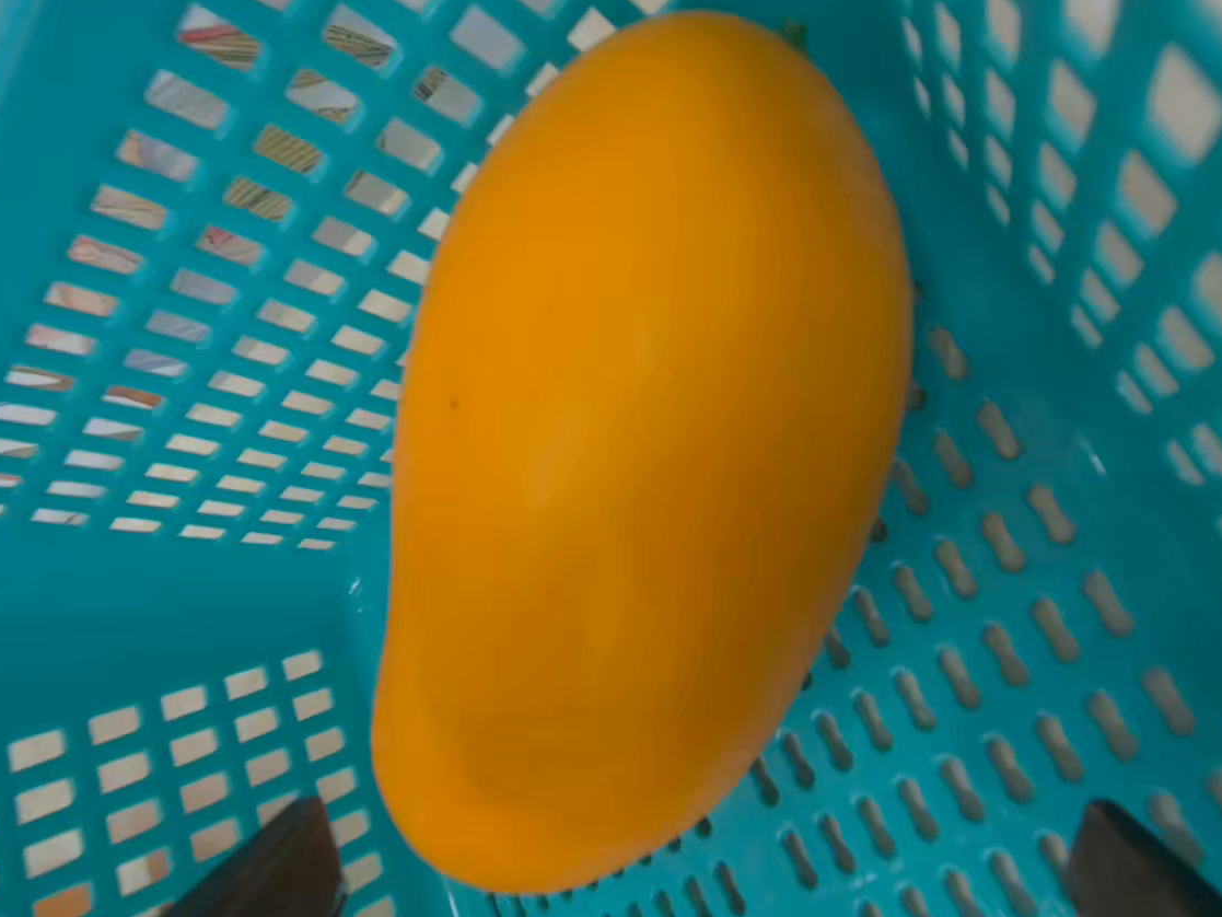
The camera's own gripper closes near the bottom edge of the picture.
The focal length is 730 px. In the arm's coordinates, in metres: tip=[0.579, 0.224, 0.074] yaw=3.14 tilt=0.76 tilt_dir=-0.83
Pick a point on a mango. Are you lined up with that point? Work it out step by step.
Mango: pixel (642, 442)
Where the gripper would land, going straight down: (858, 748)
Gap right in the image ≈ -0.001 m
Gap up in the image ≈ 0.049 m
Image right, in the arm's axes = (cos(yaw), sin(yaw)) = (cos(3.14), sin(3.14)) = (-1.000, 0.002)
Image up, in the arm's axes = (-sin(yaw), cos(yaw)) = (-0.002, -1.000)
Move = gap right · image right + gap up · image up = -0.001 · (-1.000, 0.002) + 0.049 · (-0.002, -1.000) = (0.001, -0.049) m
Goal = tip + move = (0.579, 0.224) + (0.001, -0.049) = (0.580, 0.175) m
Length of the move = √(0.001² + (-0.049)²) = 0.049 m
Lined up (within 0.02 m)? 0.049 ≥ 0.02, so no
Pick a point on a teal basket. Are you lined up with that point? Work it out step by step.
Teal basket: pixel (142, 601)
Where the gripper would land, going straight down: (858, 748)
Gap right in the image ≈ -0.162 m
Gap up in the image ≈ 0.018 m
Image right, in the arm's axes = (cos(yaw), sin(yaw)) = (cos(3.14), sin(3.14)) = (-1.000, 0.002)
Image up, in the arm's axes = (-sin(yaw), cos(yaw)) = (-0.002, -1.000)
Move = gap right · image right + gap up · image up = -0.162 · (-1.000, 0.002) + 0.018 · (-0.002, -1.000) = (0.162, -0.018) m
Goal = tip + move = (0.579, 0.224) + (0.162, -0.018) = (0.741, 0.206) m
Length of the move = √(0.162² + (-0.018)²) = 0.163 m
Lined up (within 0.02 m)? 0.163 ≥ 0.02, so no
